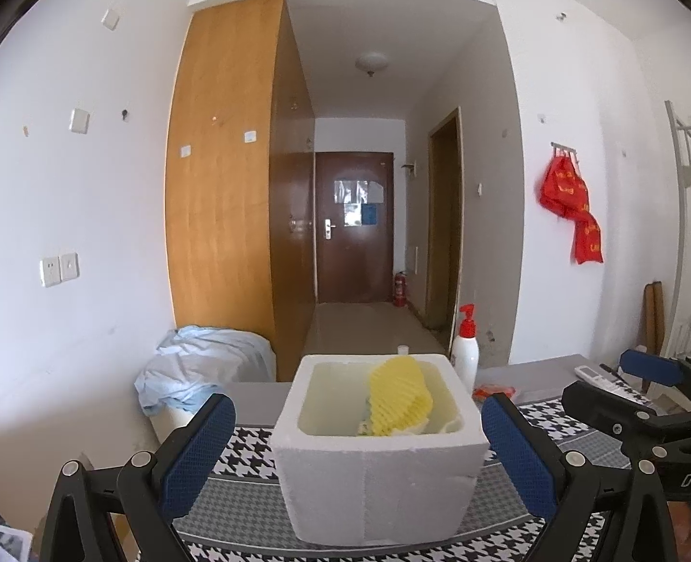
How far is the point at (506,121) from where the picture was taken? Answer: 133.4cm
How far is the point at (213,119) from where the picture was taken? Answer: 126.6cm
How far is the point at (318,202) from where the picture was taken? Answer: 381.1cm
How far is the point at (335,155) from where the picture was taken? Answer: 370.5cm
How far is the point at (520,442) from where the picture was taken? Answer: 7.2cm
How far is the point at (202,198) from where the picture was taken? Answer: 134.6cm
